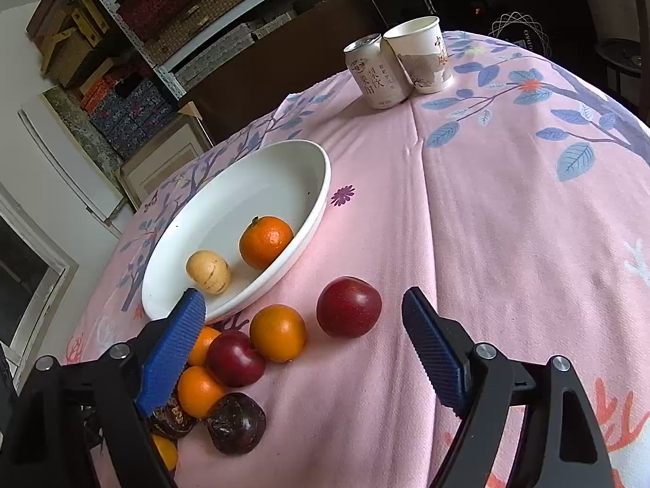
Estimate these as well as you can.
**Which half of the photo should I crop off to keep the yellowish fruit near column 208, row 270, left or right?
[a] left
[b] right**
b

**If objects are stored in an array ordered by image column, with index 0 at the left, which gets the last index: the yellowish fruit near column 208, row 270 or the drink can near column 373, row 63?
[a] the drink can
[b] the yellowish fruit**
a

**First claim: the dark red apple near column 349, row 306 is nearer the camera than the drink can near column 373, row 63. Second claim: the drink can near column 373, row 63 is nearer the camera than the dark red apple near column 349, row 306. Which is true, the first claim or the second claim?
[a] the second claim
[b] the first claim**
b

